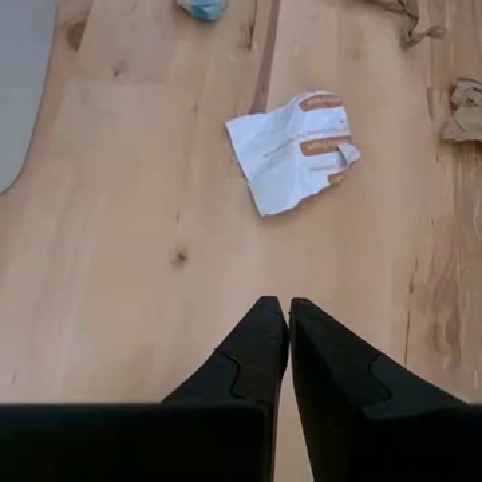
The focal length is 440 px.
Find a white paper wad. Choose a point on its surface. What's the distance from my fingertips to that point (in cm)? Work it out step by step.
Where the fingertips would meet: pixel (289, 321), depth ≈ 11.0 cm
White paper wad: pixel (292, 142), depth ≈ 27.2 cm
Forward = object depth - fingertip depth = 27.2 - 11.0 = 16.2 cm
Right of the fingertips ≈ 1.7 cm
Down from the fingertips ≈ -8.4 cm
Total distance = √(forward² + right² + down²) = √(16.2² + 1.7² + (-8.4)²) = 18.3 cm
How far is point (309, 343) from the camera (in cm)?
8.4
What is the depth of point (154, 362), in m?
0.233
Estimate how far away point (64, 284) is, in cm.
23.9
